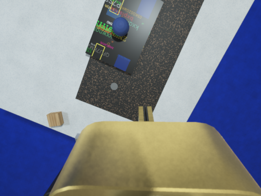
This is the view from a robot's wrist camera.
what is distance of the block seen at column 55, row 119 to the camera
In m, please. In this image, the depth of the block seen at column 55, row 119 is roughly 0.388 m.
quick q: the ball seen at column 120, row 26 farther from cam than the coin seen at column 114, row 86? nope
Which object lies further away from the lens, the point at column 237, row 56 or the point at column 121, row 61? For the point at column 237, row 56 versus the point at column 121, row 61, the deeper object is the point at column 237, row 56.
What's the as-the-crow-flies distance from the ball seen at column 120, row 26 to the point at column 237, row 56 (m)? A string stretched from the ball seen at column 120, row 26 to the point at column 237, row 56 would measure 1.096 m.
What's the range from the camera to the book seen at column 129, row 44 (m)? The book seen at column 129, row 44 has a depth from the camera of 0.365 m.
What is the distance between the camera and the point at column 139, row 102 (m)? The point at column 139, row 102 is at a depth of 0.406 m.
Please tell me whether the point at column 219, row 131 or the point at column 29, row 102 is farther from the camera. Of the point at column 219, row 131 and the point at column 29, row 102, the camera is farther from the point at column 219, row 131.
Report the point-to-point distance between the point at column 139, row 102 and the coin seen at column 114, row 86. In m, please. A string stretched from the point at column 139, row 102 to the coin seen at column 114, row 86 would measure 0.085 m.
